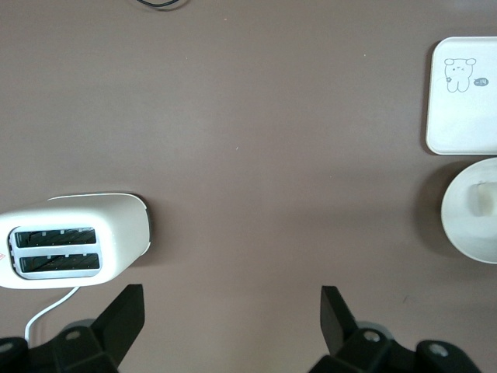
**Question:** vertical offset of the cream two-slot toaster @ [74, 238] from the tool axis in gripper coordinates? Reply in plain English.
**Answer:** The gripper's vertical error to the cream two-slot toaster @ [74, 238], expressed in its own frame, is 0.048 m down.

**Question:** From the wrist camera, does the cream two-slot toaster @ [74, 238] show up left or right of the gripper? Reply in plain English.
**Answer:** The lateral correction needed for the cream two-slot toaster @ [74, 238] is to the left.

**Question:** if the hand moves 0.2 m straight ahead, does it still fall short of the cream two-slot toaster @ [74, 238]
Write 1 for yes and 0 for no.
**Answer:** 1

